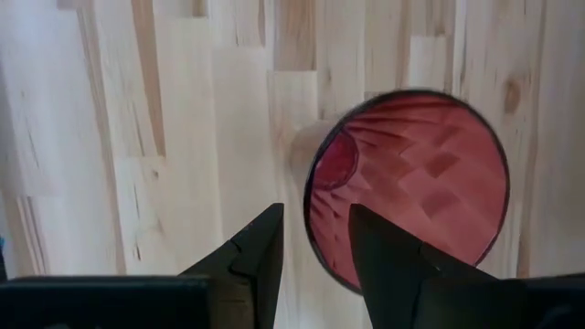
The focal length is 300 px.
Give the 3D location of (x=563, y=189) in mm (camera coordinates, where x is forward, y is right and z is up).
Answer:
(321, 295, -25)

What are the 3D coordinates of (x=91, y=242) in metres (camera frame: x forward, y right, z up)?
(0.260, -0.179, -0.067)

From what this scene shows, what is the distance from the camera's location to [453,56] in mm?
278

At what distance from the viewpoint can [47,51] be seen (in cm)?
23.0

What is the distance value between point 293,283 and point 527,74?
31.3 cm

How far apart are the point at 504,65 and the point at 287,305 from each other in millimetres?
320

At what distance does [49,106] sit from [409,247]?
0.288 meters

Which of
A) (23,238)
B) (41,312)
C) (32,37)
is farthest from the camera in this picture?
(23,238)

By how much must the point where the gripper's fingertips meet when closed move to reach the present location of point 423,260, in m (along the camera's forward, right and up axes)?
(-0.044, 0.019, -0.002)

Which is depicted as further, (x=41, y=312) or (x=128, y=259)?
(x=128, y=259)

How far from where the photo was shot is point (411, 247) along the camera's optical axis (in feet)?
0.235

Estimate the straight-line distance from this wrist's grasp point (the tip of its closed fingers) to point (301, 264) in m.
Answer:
0.198

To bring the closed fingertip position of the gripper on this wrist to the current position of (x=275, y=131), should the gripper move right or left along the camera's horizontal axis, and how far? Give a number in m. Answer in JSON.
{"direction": "left", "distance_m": 0.027}

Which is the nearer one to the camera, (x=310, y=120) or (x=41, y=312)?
(x=41, y=312)

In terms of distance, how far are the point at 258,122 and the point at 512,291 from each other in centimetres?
23.9

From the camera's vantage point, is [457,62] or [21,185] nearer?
[21,185]

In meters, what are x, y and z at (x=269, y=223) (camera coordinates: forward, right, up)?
(0.085, -0.007, -0.016)

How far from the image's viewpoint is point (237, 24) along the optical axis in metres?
0.247

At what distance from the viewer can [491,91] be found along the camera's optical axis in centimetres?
28.9

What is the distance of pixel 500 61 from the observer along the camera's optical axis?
0.935 feet

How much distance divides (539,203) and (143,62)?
1.373 ft

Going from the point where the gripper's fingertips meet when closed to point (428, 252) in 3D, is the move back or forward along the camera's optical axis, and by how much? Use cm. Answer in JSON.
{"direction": "back", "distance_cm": 4.1}

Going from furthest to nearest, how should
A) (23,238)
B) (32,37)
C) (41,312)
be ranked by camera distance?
1. (23,238)
2. (32,37)
3. (41,312)

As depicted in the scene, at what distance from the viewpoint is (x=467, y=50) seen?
0.279 m

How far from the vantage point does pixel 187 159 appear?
0.851 ft

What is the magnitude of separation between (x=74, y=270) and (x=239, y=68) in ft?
0.759

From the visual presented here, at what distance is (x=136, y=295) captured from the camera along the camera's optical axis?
34 millimetres
